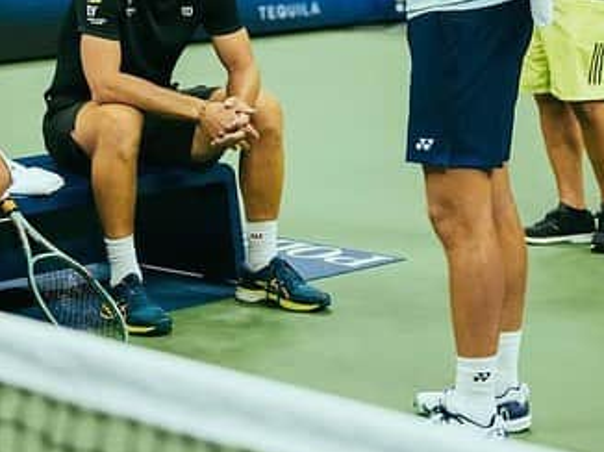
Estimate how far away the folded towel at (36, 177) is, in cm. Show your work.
Endpoints: (11, 178), (65, 181)
Real span ≈ 17.3 cm
Span in the image = √((65 − 11)² + (181 − 178)²) = 54 px
Focal length ≈ 1990 px
Distance = focal length × real span ÷ span in the image = 1990 × 17.3 ÷ 54 = 637.5 cm
